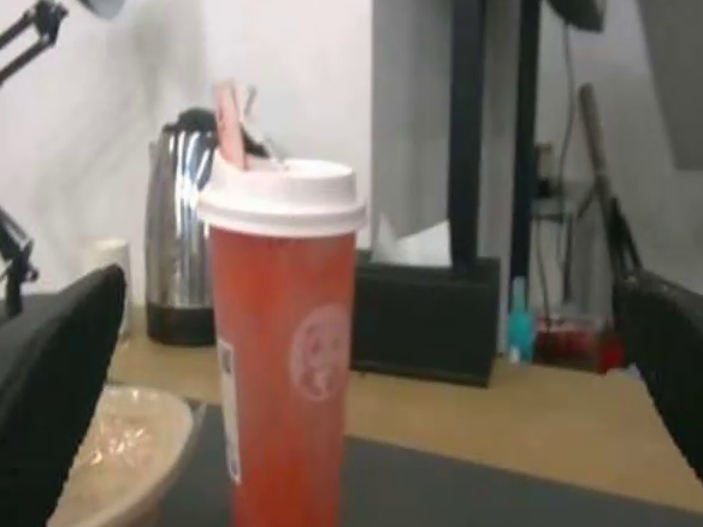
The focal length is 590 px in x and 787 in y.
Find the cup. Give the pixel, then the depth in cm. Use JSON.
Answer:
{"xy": [283, 394], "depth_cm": 29.2}

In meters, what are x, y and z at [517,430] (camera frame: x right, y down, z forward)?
(0.156, 0.119, 0.563)

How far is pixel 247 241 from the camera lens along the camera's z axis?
0.27 m

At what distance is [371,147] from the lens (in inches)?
31.16

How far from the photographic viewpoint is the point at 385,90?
2.659 feet

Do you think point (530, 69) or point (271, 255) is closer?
point (271, 255)

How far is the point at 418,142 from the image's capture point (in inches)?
35.17

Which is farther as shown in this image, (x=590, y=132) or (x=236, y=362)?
(x=590, y=132)

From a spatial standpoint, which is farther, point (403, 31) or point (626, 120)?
point (626, 120)

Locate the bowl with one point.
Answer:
(102, 503)

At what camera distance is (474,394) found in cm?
64.3

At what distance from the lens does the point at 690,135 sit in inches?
67.17

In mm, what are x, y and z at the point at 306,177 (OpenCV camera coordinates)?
(-22, -31, 282)

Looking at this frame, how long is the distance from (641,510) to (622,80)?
2480 mm

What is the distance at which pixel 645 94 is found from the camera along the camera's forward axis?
2593 millimetres

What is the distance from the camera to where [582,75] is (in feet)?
8.73

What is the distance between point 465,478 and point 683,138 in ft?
5.22

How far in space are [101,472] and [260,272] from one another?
0.620 feet

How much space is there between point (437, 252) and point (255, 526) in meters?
0.45
